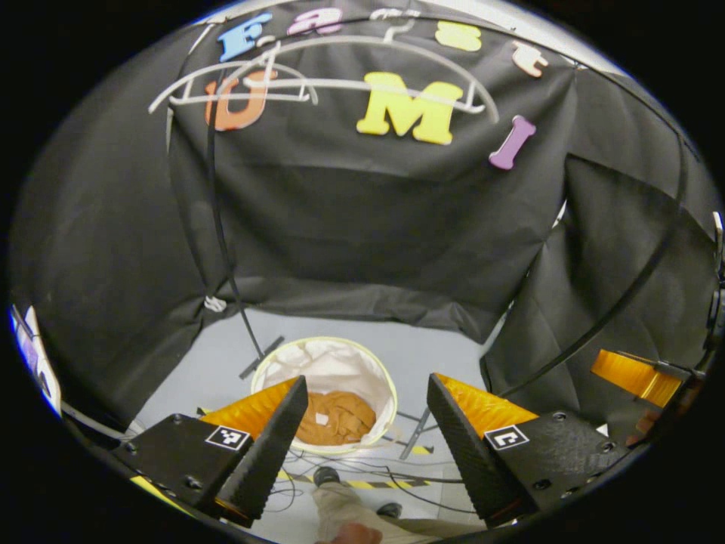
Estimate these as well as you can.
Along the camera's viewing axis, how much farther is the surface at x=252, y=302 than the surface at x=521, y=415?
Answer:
Close to 115.9 centimeters.
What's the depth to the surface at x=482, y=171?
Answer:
Approximately 69.3 centimeters.
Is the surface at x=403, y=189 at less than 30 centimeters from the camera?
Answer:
no
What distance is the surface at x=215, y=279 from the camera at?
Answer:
104.9 centimeters or so.
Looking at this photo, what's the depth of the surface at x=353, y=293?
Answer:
120.9 centimeters.
